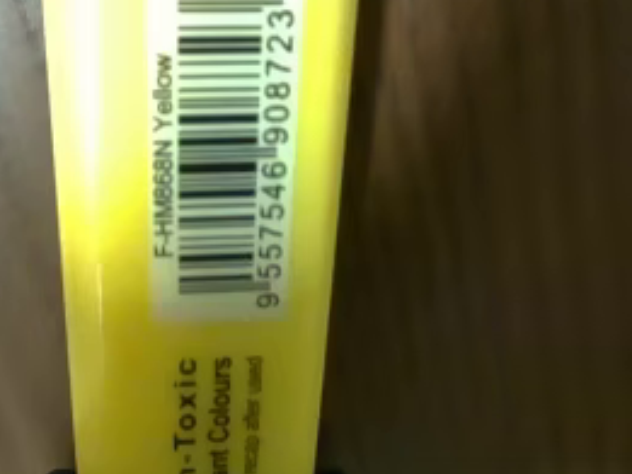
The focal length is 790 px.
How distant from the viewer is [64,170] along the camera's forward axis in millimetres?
64

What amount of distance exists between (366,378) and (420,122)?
0.105ft

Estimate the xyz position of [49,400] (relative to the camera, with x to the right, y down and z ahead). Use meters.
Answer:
(-0.033, 0.020, 0.092)

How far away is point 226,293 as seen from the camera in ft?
0.222

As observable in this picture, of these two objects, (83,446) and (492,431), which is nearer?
(83,446)

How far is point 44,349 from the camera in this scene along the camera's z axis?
89 mm

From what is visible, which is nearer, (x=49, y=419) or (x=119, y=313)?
(x=119, y=313)

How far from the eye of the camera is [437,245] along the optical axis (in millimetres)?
90

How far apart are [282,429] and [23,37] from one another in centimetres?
4.5

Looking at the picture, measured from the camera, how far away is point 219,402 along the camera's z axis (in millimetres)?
71

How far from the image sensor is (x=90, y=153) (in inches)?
2.43

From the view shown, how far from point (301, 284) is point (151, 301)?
13mm

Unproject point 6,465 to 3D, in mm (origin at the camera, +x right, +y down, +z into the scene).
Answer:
(-40, 29, 96)

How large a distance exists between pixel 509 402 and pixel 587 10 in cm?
4.7

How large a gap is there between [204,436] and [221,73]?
3.3 centimetres

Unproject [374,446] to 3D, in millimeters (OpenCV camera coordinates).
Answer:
(7, 26, 101)

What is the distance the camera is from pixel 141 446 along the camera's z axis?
0.234 feet

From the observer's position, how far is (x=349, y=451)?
10.1 cm

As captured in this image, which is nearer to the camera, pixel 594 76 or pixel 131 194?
pixel 131 194

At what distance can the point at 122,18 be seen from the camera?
2.30 inches
